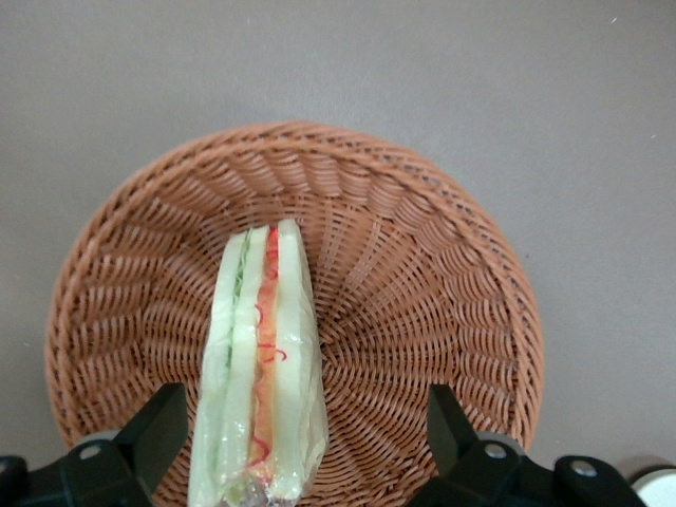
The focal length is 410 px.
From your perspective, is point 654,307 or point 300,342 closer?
point 300,342

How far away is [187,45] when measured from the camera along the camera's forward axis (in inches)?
10.53

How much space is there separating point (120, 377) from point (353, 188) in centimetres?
19.9

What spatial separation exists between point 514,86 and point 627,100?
0.07 m

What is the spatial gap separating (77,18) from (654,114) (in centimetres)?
38.4

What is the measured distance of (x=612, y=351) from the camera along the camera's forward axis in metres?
0.29

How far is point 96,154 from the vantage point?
27.8 centimetres

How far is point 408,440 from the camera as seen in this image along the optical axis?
287 millimetres

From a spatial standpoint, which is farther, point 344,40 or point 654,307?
point 654,307

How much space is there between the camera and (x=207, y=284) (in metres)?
0.27

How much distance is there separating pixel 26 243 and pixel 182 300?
0.12 m

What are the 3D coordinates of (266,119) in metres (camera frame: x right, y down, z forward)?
(-0.050, -0.093, 0.273)

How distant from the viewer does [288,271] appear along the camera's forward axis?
0.742 feet

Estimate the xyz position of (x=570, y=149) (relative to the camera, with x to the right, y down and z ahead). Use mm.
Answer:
(154, -74, 273)

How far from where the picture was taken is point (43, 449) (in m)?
0.31

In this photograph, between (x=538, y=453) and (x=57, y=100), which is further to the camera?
(x=538, y=453)

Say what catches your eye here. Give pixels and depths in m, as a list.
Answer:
- basket [444,263]: 0.263 m
- sandwich [258,364]: 0.197 m

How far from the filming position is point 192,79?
270 mm
